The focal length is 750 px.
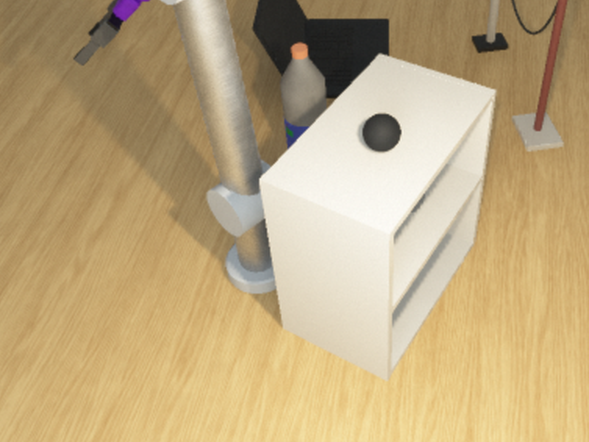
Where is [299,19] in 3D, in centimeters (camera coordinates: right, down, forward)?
(1.2, -52.6, 195.0)

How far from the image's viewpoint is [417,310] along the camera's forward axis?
1.338 metres

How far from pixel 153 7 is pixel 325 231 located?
1307mm

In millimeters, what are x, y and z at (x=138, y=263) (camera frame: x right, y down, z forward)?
(-304, 82, 1487)

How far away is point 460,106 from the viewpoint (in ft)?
3.792

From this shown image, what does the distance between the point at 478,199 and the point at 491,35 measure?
27.15 inches

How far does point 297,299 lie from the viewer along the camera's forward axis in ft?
4.099

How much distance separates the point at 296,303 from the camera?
1.263 meters

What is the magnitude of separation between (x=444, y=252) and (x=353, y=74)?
1.978 ft

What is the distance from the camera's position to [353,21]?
199.1 centimetres

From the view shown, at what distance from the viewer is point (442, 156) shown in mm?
1082

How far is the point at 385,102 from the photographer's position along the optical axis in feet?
3.865

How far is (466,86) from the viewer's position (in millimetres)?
1189

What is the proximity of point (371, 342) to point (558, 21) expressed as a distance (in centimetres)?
73.8

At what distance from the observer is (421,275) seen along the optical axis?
4.559 ft

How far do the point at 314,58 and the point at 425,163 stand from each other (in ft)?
2.907

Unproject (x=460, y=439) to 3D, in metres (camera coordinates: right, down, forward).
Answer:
(0.262, 0.346, 1.178)
